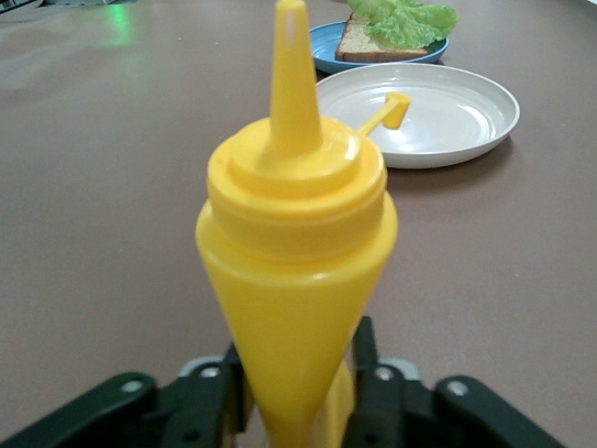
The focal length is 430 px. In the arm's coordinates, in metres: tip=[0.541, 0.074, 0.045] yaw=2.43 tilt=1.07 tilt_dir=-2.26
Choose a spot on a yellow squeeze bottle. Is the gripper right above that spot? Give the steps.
Yellow squeeze bottle: pixel (297, 222)
Spot straight below the gripper: (319, 406)
Error right in the image ≈ 0.008 m, after correcting for the viewing angle (in raw pixels, the point is left of the landing spot)
Error up in the image ≈ -0.042 m, after correcting for the viewing angle (in raw pixels, the point is above the landing spot)
Image right, in the arm's axes = (cos(yaw), sin(yaw)) = (cos(2.43), sin(2.43)) = (-0.757, 0.653)
Image up, in the arm's axes = (-sin(yaw), cos(yaw)) = (-0.653, -0.757)
Move = error right * image right + error up * image up = 0.008 * (-0.757, 0.653) + (-0.042) * (-0.653, -0.757) = (0.021, 0.037) m
New position = tip + move = (0.541, 0.074) + (0.021, 0.037) = (0.562, 0.111) m
Length of the move = sqrt(0.021^2 + 0.037^2) = 0.043 m
Lined up (within 0.02 m)? 0.043 >= 0.02, so no
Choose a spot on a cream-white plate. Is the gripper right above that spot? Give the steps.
Cream-white plate: pixel (461, 115)
Spot straight below the gripper: (319, 406)
Error right in the image ≈ 0.131 m
Error up in the image ≈ 0.274 m
Image right, in the arm's axes = (cos(yaw), sin(yaw)) = (cos(2.43), sin(2.43)) = (-0.757, 0.653)
Image up, in the arm's axes = (-sin(yaw), cos(yaw)) = (-0.653, -0.757)
Move = error right * image right + error up * image up = 0.131 * (-0.757, 0.653) + 0.274 * (-0.653, -0.757) = (-0.278, -0.122) m
New position = tip + move = (0.541, 0.074) + (-0.278, -0.122) = (0.263, -0.048) m
Length of the move = sqrt((-0.278)^2 + (-0.122)^2) = 0.304 m
Lined up (within 0.02 m)? 0.304 >= 0.02, so no
